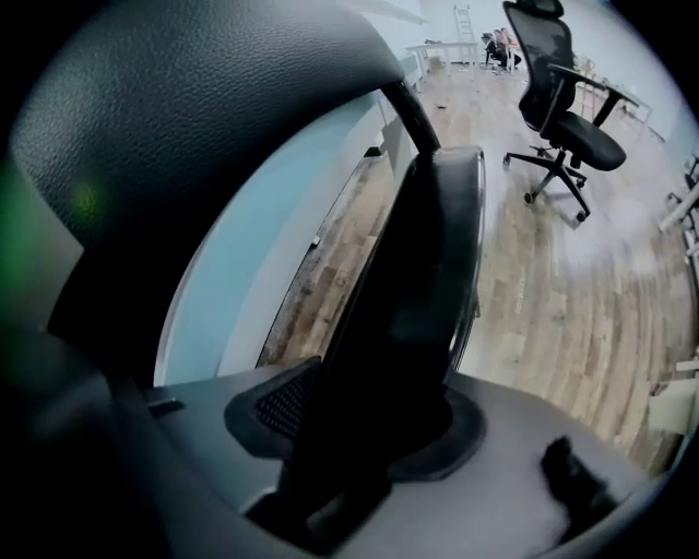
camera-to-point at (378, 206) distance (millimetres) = 1049
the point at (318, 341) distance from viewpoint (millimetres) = 890
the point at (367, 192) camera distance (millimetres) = 1144
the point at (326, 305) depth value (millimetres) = 951
